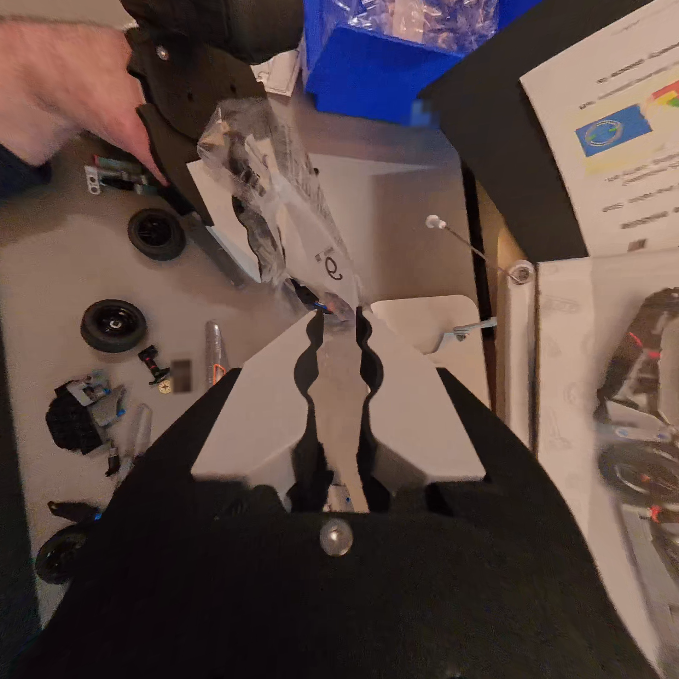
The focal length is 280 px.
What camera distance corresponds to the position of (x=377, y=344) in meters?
0.106

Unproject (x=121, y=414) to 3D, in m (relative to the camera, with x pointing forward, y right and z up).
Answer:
(0.262, -0.200, -0.069)

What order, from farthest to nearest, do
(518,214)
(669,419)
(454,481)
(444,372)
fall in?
(518,214), (669,419), (444,372), (454,481)

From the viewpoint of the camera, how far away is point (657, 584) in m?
0.150

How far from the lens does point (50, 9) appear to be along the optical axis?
26.1 centimetres

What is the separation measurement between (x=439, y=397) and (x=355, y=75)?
342 mm

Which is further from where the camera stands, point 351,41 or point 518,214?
point 351,41

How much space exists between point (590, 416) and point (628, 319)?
5.5 cm

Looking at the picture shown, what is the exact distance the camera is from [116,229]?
272 millimetres

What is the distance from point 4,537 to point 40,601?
69mm

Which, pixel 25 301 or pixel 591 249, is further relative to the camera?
pixel 25 301

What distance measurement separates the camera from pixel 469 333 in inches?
13.62

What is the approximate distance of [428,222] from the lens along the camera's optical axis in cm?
23.4

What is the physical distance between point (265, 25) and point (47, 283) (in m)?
0.278

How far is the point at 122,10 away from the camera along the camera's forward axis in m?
0.277

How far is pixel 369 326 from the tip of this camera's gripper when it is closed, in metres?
0.038

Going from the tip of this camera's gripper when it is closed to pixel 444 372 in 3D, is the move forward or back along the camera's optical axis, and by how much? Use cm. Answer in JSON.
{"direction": "back", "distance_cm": 6.0}

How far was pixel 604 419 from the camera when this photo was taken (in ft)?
0.506

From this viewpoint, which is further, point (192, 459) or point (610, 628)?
point (192, 459)

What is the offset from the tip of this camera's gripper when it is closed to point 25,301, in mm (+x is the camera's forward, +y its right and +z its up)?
(97, -276, 19)

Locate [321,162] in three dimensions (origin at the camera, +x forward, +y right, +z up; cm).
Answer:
(33.2, -2.1, 20.6)

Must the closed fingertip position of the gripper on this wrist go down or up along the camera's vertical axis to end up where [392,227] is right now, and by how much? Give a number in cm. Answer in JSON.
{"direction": "up", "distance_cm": 12.5}

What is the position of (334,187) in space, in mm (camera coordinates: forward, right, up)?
(336, -6, 179)

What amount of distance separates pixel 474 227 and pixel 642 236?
0.808ft

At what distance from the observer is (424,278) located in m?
0.367

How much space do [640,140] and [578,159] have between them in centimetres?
2.9

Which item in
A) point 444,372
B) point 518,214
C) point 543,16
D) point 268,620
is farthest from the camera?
point 543,16
